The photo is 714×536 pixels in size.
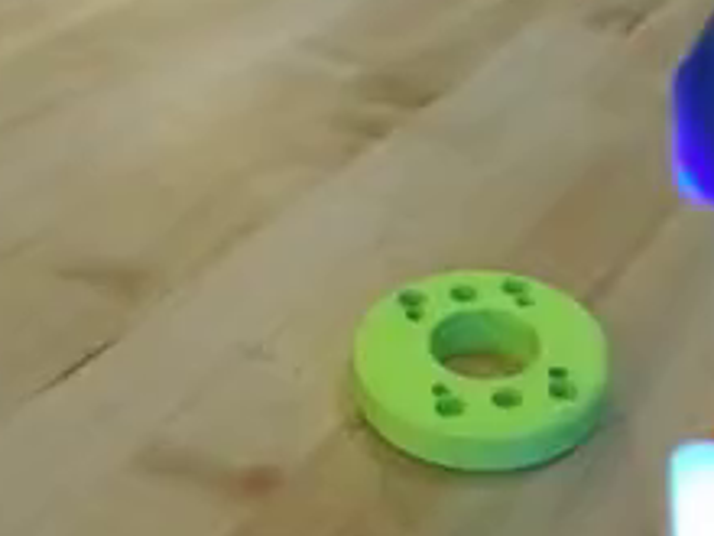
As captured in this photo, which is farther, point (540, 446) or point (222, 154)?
point (222, 154)

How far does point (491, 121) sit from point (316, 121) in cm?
8.2

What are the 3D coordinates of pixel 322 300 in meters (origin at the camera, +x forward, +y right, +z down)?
(0.461, -0.012, 0.012)

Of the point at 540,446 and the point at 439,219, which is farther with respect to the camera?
the point at 439,219

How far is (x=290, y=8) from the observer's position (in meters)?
0.667

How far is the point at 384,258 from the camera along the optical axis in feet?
1.582

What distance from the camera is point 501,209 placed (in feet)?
1.675

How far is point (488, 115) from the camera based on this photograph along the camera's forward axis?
579mm

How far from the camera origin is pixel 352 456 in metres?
0.394

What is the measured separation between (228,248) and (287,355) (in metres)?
0.071

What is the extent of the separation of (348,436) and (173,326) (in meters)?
0.085

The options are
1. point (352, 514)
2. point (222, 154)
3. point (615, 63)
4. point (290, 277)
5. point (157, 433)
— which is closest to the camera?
point (352, 514)

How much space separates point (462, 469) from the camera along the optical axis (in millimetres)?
387

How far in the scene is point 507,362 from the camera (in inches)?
16.64

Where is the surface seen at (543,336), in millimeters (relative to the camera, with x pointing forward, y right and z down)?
(412, 65, 24)

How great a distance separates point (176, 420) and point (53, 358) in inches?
2.12

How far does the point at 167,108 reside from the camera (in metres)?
0.577
